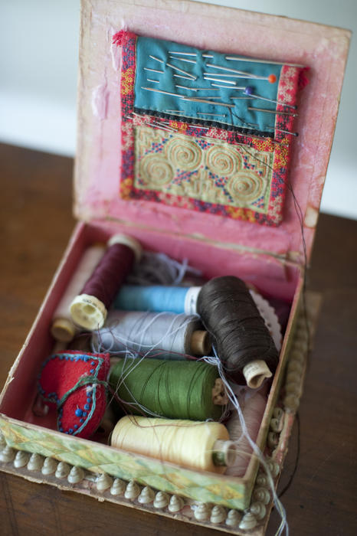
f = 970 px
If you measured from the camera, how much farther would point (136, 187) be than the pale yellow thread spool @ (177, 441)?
0.082 m
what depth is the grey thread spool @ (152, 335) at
0.511 m
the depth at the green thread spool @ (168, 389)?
0.478 m
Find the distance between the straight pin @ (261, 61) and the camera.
0.477 m
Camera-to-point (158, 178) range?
0.532 m
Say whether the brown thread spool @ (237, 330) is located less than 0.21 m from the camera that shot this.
nope
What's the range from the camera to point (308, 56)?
0.475 m
